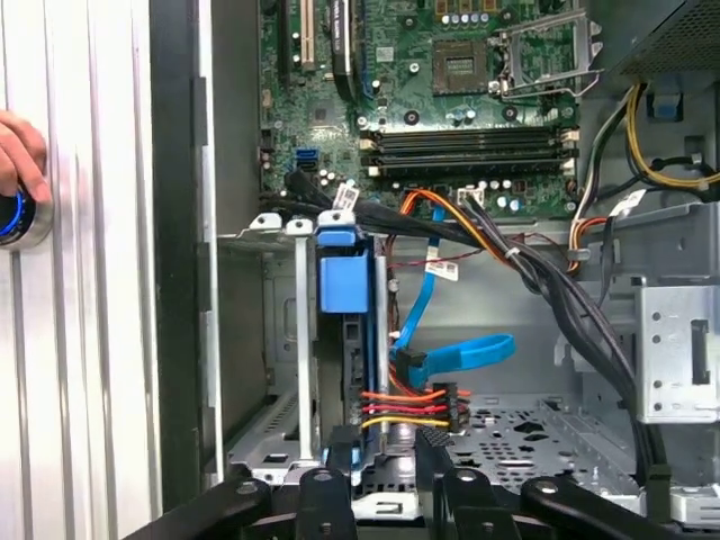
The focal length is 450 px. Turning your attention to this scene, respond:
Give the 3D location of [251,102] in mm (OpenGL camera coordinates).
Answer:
(-79, 128, -331)

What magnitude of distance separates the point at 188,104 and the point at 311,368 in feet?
0.44

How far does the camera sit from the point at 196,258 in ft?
0.66

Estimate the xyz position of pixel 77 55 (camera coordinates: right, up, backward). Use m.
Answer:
(-0.246, 0.193, -0.387)

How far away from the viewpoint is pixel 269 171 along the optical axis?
0.35 meters

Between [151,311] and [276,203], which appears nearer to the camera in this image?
[276,203]

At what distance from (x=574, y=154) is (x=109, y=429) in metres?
0.44

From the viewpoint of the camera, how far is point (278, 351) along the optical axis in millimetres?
370

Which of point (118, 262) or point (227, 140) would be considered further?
point (118, 262)

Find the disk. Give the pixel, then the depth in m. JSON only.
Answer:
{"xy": [342, 338], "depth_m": 0.217}

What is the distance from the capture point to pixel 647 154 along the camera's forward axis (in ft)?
1.12

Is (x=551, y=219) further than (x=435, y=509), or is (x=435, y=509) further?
(x=551, y=219)

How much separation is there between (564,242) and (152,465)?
0.39 meters

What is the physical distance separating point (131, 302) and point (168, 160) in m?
0.23

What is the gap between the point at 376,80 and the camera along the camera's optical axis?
0.35 meters

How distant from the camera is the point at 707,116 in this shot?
33.8 centimetres

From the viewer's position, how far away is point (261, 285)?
1.187ft

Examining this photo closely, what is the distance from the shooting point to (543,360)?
357mm
